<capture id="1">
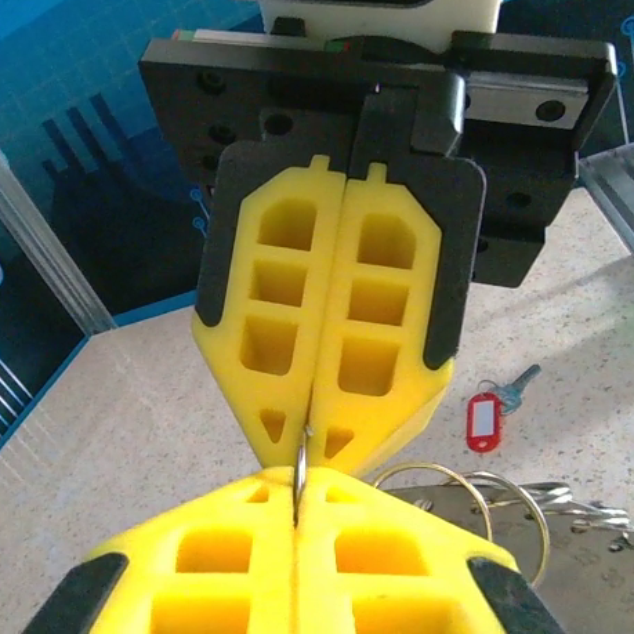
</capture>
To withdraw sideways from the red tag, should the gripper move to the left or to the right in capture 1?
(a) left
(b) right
(a)
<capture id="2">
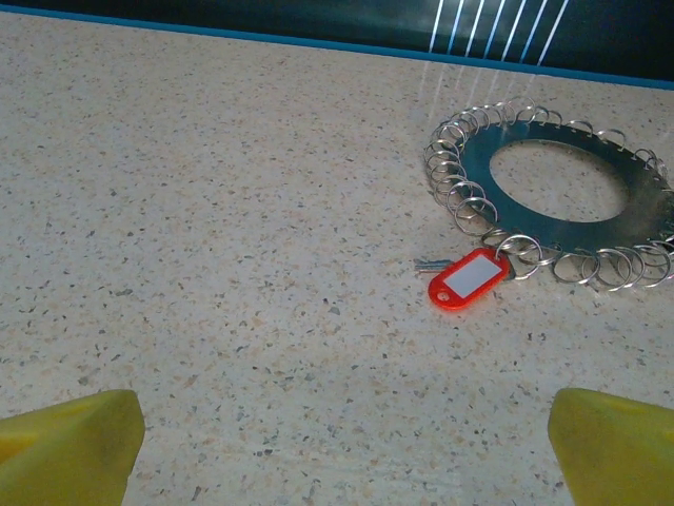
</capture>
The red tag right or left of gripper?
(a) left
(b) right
(b)
